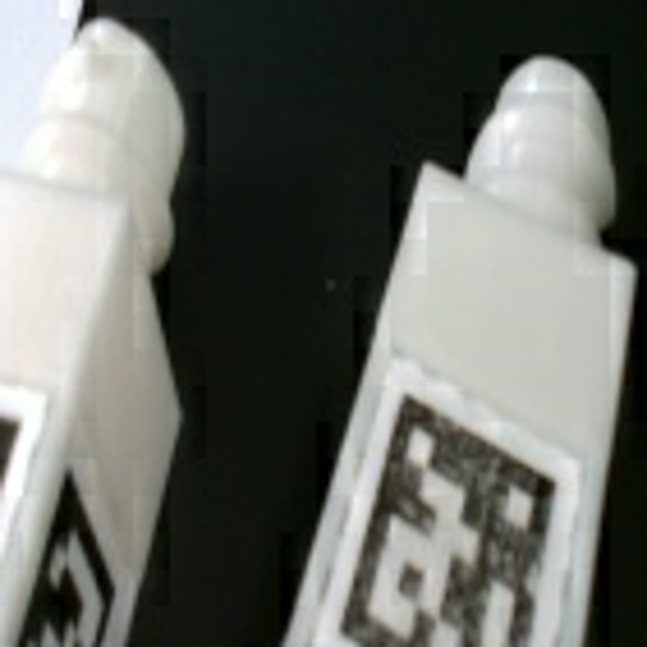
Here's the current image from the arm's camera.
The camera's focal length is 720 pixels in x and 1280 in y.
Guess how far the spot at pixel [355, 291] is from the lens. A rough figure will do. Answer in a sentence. From the viewpoint of this photo, the spot at pixel [355, 291] is 13 centimeters away.
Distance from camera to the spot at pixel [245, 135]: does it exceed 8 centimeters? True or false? True
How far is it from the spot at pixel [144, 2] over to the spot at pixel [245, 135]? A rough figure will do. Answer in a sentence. A string stretched from the spot at pixel [144, 2] to the spot at pixel [245, 135] would measure 3 centimeters.
